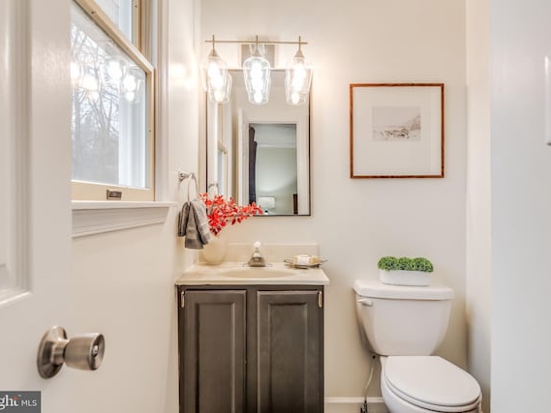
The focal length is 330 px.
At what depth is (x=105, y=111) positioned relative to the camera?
960 millimetres

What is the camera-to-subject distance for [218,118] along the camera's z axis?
195 cm

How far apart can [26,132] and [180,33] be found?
136 centimetres

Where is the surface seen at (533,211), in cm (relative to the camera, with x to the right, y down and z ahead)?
(35, 1, 45)

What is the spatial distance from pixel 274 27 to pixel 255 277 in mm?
1421

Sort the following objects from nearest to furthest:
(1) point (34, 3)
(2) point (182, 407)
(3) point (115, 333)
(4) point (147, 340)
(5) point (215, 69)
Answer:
1. (1) point (34, 3)
2. (3) point (115, 333)
3. (4) point (147, 340)
4. (2) point (182, 407)
5. (5) point (215, 69)

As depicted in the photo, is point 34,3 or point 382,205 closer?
point 34,3

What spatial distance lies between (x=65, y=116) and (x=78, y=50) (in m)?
0.45

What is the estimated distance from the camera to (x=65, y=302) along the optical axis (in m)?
0.49

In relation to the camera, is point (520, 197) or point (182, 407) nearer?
point (520, 197)

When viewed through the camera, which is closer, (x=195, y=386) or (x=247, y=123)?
(x=195, y=386)

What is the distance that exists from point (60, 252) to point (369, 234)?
168 cm

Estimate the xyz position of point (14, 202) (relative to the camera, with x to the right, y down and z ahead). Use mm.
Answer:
(-296, -4, 385)

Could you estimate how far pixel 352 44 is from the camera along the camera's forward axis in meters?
1.91

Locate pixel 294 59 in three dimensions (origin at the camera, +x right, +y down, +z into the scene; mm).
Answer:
(106, -798, 1803)

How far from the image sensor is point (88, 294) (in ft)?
2.60

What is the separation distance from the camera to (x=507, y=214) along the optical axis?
0.50 meters

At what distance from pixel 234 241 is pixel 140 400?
97 cm

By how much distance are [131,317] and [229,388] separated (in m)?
0.71

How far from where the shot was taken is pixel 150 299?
1214 mm

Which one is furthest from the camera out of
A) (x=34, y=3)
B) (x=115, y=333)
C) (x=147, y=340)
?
(x=147, y=340)

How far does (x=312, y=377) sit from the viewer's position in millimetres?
1508

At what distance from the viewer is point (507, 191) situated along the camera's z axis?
51 cm
